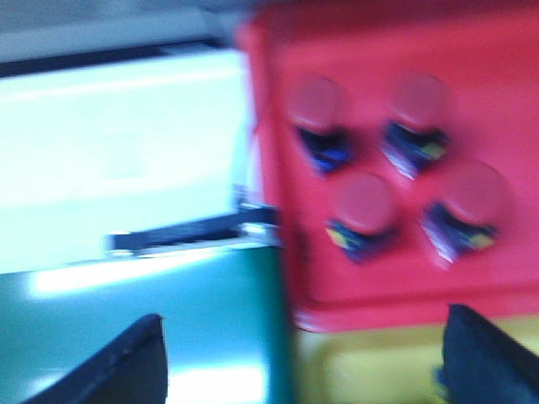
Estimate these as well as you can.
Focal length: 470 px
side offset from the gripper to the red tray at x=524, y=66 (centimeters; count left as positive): -17.4
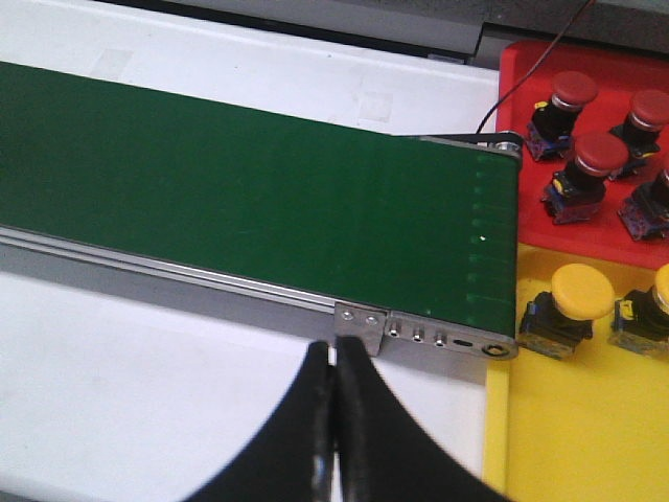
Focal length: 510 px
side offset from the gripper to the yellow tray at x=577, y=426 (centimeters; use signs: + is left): -16.0
